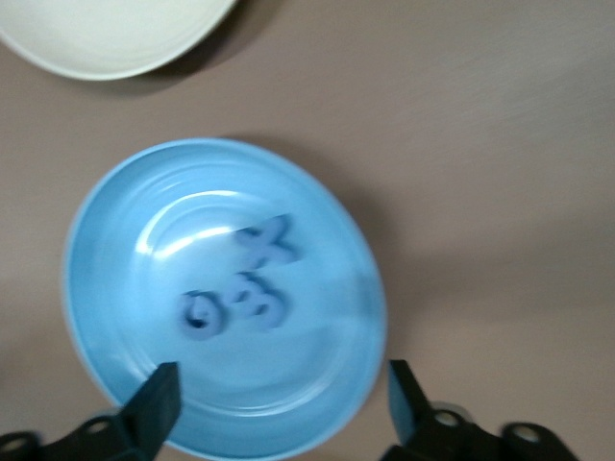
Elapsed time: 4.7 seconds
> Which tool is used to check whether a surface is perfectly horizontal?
A spirit level
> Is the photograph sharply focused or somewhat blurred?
The photograph is somewhat blurred.
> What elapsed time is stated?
The stated elapsed time is 4.7 seconds.
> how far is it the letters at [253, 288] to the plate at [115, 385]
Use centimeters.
About 11.0 cm
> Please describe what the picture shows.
A blue plate holding a few small blue character-shaped pieces rests on a brownish surface, with part of a white dish at the top left and two black gripper fingers at the bottom.
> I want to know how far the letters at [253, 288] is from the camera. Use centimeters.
About 21.7 cm
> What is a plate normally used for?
Holding and serving food
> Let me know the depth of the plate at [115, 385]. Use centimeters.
About 23.1 cm
